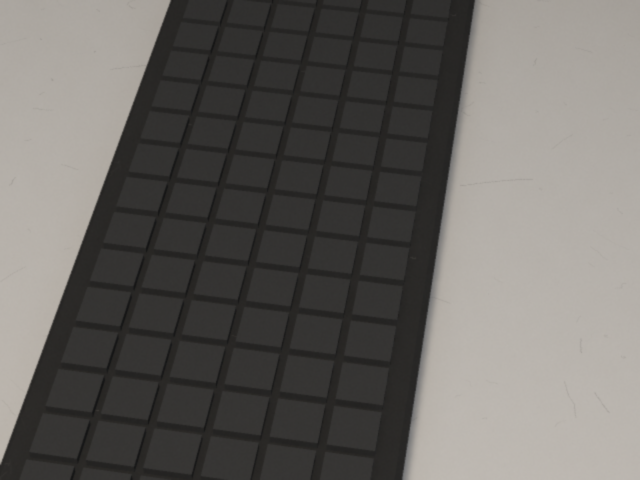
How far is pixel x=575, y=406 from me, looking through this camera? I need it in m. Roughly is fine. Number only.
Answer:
0.55
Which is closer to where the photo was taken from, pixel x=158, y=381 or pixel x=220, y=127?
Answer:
pixel x=158, y=381
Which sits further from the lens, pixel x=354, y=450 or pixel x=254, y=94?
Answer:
pixel x=254, y=94
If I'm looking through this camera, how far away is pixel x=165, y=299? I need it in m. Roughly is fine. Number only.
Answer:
0.56
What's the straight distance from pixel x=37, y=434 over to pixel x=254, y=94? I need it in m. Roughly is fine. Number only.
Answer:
0.18
